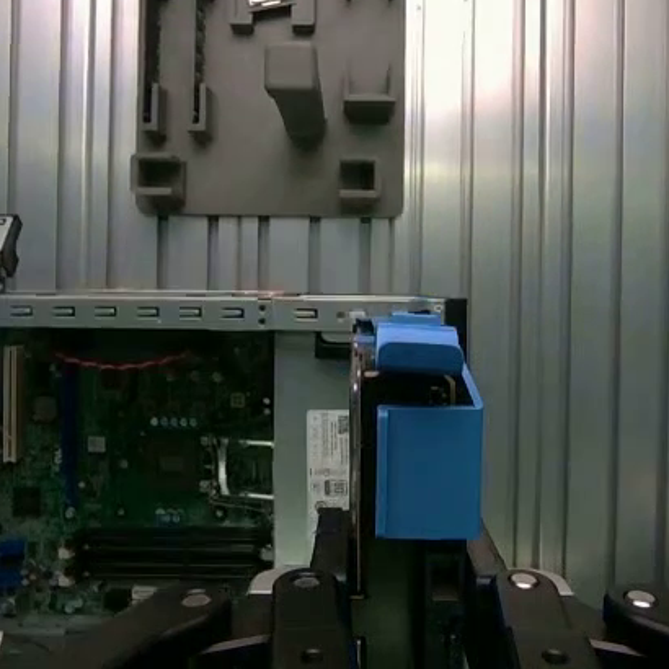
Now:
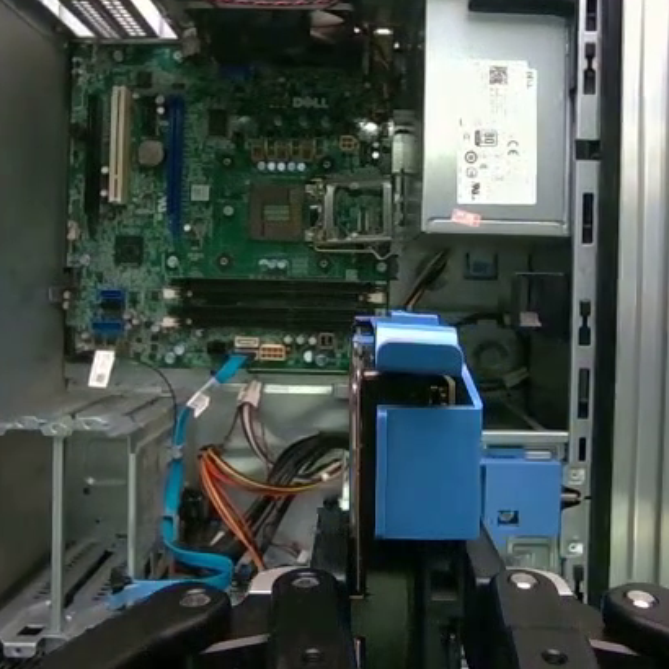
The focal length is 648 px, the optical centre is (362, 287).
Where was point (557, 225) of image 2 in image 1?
hidden
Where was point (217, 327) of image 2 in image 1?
[115, 578]
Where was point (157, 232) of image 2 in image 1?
[54, 483]
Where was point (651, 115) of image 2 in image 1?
[549, 350]
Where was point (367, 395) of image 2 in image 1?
on the gripper
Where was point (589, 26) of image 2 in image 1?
hidden
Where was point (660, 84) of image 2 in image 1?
[557, 318]
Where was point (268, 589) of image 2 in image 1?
on the gripper
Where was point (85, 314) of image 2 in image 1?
out of view
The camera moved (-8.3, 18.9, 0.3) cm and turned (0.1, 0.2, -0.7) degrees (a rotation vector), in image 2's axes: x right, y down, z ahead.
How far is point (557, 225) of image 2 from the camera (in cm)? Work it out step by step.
Same point in image 1: hidden, so can't triangulate
Estimated depth ≈ 34.6 cm
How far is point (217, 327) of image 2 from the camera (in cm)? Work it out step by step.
Same point in image 1: (115, 578)
Lens distortion: small
With the camera's turn undone = (115, 578) rotated by (-0.1, -0.2, 0.7) degrees = (109, 577)
Parallax in y = 577 - 327 = 250 px
Pixels from centre = 577 - 287 = 290 px
Depth = (focal length · move down - pixels from centre · move ahead) / parallax = (648 · 18.9 - 290 · 0.3) / 250 = (12247.2 - 87) / 250 = 12160.2 / 250 = 48.6 cm
